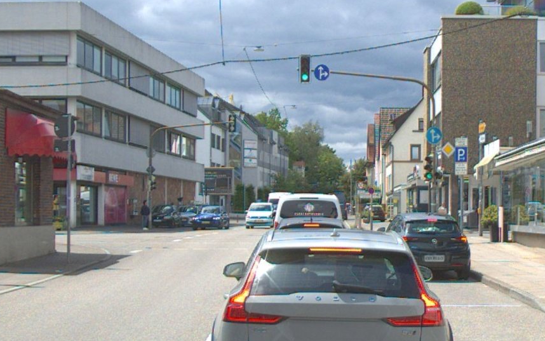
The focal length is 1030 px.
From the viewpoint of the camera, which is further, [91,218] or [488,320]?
[91,218]

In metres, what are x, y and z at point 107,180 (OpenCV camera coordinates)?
(-10.28, 0.61, 65.14)

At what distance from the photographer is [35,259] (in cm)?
2842

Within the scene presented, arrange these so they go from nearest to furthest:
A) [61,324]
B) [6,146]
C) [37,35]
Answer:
[61,324] < [6,146] < [37,35]

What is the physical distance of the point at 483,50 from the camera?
5454cm

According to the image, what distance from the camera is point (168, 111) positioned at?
7951 centimetres

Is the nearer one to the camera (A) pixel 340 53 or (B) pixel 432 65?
(A) pixel 340 53

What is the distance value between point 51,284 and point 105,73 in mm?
44376

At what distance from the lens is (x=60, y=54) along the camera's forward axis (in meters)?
60.4

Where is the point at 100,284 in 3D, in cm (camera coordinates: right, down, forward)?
(-370, 234, 2228)

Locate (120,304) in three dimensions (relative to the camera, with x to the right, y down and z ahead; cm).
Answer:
(-261, 220, 1775)

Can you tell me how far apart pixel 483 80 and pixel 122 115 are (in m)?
26.2

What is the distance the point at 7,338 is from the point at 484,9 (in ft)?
151

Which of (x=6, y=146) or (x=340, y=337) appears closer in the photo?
(x=340, y=337)

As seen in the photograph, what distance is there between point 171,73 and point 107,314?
6461 centimetres

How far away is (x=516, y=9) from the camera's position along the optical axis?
5520 cm

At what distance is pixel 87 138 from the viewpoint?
199ft

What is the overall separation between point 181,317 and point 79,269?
10.7 metres

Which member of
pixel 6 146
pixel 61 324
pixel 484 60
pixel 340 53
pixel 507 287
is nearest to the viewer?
pixel 61 324

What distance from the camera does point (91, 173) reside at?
2429 inches

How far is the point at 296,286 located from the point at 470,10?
1963 inches

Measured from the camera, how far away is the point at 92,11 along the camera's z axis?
61.5 m

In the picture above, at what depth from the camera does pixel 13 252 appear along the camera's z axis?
27099 millimetres
